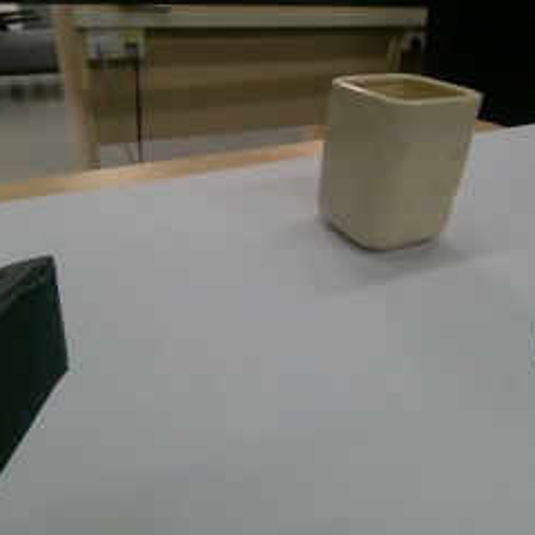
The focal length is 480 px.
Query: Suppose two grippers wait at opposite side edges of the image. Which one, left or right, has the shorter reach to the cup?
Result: right
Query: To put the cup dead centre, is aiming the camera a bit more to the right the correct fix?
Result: yes
